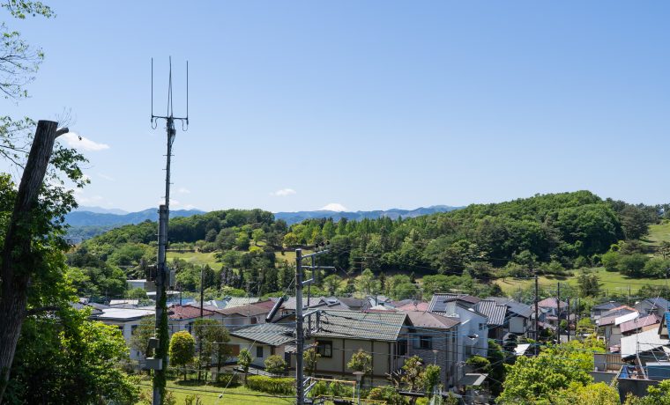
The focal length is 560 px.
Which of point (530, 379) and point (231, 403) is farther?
point (231, 403)

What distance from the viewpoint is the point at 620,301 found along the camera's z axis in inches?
2473

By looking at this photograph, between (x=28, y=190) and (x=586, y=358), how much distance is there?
2378 centimetres

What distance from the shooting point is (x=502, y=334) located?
140 ft

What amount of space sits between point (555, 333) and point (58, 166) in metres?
45.2

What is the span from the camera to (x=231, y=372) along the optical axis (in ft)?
93.6

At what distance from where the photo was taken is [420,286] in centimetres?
7725

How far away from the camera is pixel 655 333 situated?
30031 mm

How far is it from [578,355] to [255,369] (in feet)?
51.8

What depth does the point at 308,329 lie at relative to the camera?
15289mm

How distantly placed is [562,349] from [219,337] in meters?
16.7

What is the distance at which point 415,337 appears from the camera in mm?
29062

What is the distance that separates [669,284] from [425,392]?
64.6 metres

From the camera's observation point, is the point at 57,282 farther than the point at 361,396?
No

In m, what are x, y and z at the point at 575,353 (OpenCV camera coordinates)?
(10.96, 6.90, 25.50)

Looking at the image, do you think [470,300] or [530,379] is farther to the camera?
[470,300]

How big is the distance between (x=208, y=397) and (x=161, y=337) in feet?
42.8

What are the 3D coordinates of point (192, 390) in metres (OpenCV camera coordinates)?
(-6.19, 8.19, 24.31)

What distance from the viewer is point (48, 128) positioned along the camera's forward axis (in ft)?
30.1

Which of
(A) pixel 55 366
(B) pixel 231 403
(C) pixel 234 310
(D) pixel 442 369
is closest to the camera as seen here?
(A) pixel 55 366

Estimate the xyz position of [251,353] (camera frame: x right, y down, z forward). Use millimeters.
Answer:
(-4511, 8186, 30266)

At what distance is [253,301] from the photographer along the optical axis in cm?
5075

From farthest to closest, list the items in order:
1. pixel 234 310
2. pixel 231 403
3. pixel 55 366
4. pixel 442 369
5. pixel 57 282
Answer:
pixel 234 310 → pixel 442 369 → pixel 231 403 → pixel 55 366 → pixel 57 282
